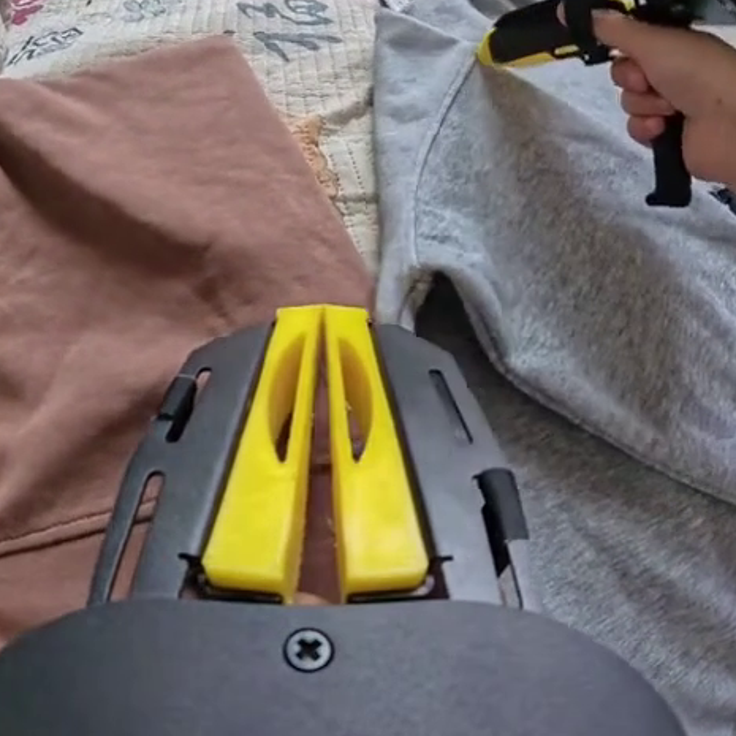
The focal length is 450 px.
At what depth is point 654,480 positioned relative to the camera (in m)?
0.253

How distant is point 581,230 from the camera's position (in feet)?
1.010

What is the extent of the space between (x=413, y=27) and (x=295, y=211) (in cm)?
28.8

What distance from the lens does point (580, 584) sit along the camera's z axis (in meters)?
0.227

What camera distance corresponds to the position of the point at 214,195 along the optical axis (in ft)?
0.836

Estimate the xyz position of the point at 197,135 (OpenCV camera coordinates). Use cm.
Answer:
(-12.5, -16.9, 28.1)

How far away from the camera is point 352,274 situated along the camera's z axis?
10.49 inches

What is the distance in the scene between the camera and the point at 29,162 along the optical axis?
0.788ft

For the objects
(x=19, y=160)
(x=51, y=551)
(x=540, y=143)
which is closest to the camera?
(x=51, y=551)

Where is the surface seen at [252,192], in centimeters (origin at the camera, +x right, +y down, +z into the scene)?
(-7.3, -11.2, 26.2)

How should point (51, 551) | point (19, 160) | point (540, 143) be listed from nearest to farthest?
point (51, 551), point (19, 160), point (540, 143)

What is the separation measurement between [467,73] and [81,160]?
35.3cm

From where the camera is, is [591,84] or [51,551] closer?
[51,551]

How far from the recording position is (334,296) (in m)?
0.250

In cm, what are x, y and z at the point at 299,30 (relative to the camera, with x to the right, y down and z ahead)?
(-6.9, -37.3, 39.9)

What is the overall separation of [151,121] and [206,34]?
0.600ft

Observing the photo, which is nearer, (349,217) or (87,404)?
(87,404)

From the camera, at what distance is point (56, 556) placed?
182 mm

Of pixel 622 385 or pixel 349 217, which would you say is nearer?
pixel 622 385

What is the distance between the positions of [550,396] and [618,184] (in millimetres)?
204

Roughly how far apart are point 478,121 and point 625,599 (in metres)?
0.382

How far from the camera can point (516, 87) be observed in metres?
0.355

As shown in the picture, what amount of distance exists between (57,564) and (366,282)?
0.238m
